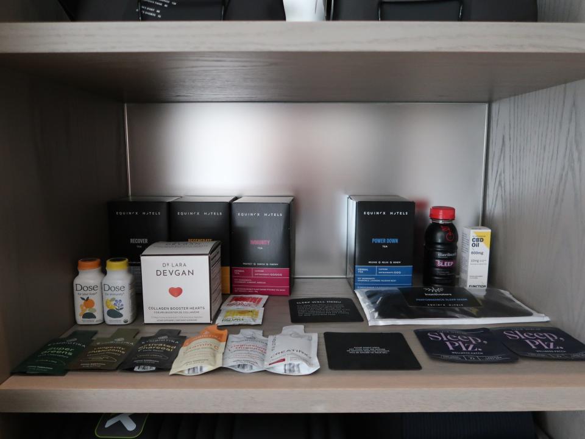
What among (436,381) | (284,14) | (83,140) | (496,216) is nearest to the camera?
(436,381)

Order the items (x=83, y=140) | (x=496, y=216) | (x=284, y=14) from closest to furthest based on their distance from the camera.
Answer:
1. (x=284, y=14)
2. (x=83, y=140)
3. (x=496, y=216)

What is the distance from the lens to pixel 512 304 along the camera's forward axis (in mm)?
746

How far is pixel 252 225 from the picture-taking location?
810 millimetres

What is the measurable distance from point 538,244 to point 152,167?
822 millimetres

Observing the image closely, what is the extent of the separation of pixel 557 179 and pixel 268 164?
22.7 inches

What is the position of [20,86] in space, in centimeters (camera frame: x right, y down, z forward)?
(-37, -18, 55)

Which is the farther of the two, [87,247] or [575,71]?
[87,247]

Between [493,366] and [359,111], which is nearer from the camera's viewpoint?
[493,366]

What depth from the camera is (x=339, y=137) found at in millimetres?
952

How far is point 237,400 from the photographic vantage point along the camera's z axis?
50cm

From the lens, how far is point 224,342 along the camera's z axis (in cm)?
61

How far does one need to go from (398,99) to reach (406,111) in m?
0.06

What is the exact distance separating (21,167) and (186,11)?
314mm

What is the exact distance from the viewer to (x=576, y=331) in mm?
621

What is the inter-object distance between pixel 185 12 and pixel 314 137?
0.44 metres

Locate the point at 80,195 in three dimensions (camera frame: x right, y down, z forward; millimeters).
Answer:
(-380, -43, 726)

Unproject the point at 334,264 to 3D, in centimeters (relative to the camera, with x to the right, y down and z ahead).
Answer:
(10, 11, 99)

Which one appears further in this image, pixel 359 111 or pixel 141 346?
pixel 359 111

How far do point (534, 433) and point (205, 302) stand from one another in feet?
1.86

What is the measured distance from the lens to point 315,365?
543 millimetres

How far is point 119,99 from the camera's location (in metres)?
0.89

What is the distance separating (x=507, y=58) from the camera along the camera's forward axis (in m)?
0.50
